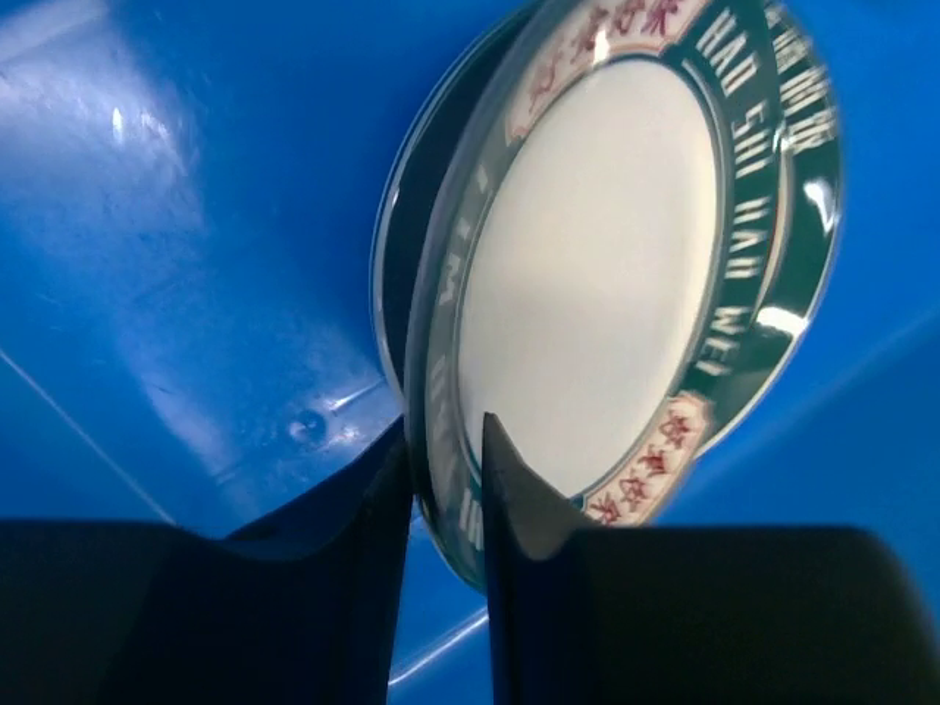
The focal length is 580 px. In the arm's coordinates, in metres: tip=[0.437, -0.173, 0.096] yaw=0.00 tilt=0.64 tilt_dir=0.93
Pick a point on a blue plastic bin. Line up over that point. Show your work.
Blue plastic bin: at (176, 221)
Going straight down, the gripper lands at: (446, 422)
Gap right in the image ≈ -0.059 m
Gap up in the image ≈ 0.044 m
Image right, in the arm's axes = (cos(yaw), sin(yaw)) = (cos(0.00), sin(0.00)) = (1.000, 0.000)
Image up, in the arm's axes = (-sin(yaw), cos(yaw)) = (0.000, 1.000)
Move = gap right × image right + gap up × image up = -0.059 × (1.000, 0.000) + 0.044 × (0.000, 1.000) = (-0.059, 0.044) m
New position = tip + move = (0.437, -0.173) + (-0.059, 0.044) = (0.378, -0.129) m
Length of the move = √((-0.059)² + 0.044²) = 0.074 m
Lined up before the move (within 0.02 m)? 0.074 ≥ 0.02, so no
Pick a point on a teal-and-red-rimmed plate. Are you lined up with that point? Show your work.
Teal-and-red-rimmed plate: at (588, 279)
Going straight down, the gripper lands at: (446, 422)
Gap right in the image ≈ 0.066 m
Gap up in the image ≈ 0.023 m
Image right, in the arm's axes = (cos(yaw), sin(yaw)) = (cos(0.00), sin(0.00)) = (1.000, 0.000)
Image up, in the arm's axes = (-sin(yaw), cos(yaw)) = (0.000, 1.000)
Move = gap right × image right + gap up × image up = 0.066 × (1.000, 0.000) + 0.023 × (0.000, 1.000) = (0.066, 0.023) m
New position = tip + move = (0.437, -0.173) + (0.066, 0.023) = (0.503, -0.150) m
Length of the move = √(0.066² + 0.023²) = 0.070 m
Lined up (within 0.02 m)? 0.070 ≥ 0.02, so no
